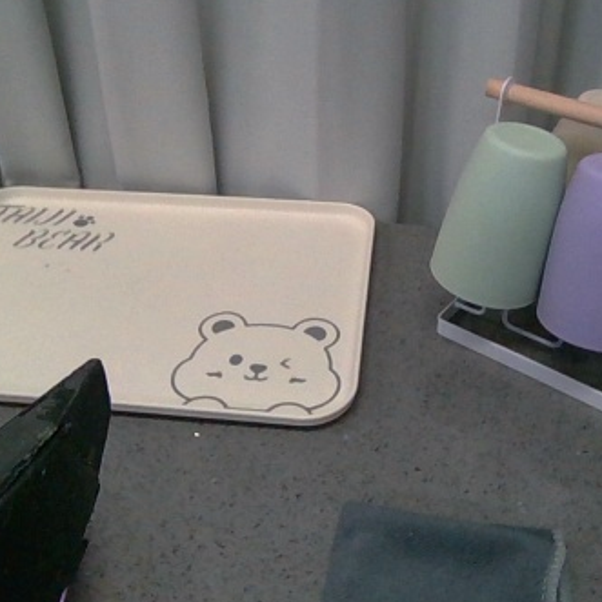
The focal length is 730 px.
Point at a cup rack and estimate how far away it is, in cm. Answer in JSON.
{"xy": [511, 339], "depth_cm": 52.6}
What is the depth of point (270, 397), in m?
0.48
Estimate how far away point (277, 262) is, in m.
0.62
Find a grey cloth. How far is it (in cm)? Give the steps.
Position in the image: (415, 579)
Opposite edges: (328, 572), (566, 572)
Size in pixels = 566 - 328 = 238 px
True size ~ 11.9 cm
Distance = focal length * true size / size in pixels = 730 * 11.9 / 238 = 36.5 cm
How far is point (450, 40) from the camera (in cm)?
62.1
